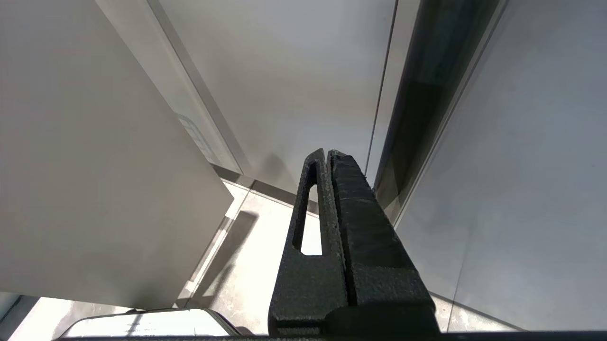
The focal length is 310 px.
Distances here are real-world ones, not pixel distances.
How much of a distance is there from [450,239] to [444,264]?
10.2 cm

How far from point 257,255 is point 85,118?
0.544 meters

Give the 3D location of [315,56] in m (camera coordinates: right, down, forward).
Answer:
(0.015, -0.126, 0.334)

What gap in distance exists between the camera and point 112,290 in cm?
49.0

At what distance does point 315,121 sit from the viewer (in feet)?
1.441

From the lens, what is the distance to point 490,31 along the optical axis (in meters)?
0.169

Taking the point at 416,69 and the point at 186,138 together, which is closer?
the point at 416,69

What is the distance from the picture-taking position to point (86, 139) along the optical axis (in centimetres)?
36.3

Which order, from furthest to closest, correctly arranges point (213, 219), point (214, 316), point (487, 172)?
point (213, 219) > point (214, 316) > point (487, 172)

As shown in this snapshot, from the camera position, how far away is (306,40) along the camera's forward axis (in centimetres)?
32.0

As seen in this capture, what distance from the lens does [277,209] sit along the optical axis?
2.707 ft

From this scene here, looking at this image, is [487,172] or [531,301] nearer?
[487,172]

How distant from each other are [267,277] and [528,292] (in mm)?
551

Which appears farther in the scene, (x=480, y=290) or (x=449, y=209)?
(x=480, y=290)

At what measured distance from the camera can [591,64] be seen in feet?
0.556

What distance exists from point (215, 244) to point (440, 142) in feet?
2.257

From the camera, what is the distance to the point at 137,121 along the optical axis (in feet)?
1.381

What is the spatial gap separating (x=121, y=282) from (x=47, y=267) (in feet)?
0.487

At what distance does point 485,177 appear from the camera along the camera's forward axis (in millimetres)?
262

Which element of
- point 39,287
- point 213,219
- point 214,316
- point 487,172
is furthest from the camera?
point 213,219

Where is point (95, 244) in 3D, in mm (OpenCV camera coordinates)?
(-291, 104, 426)

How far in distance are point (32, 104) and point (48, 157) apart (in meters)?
0.060

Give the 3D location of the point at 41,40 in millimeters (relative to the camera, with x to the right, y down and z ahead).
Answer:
(-248, -124, 289)
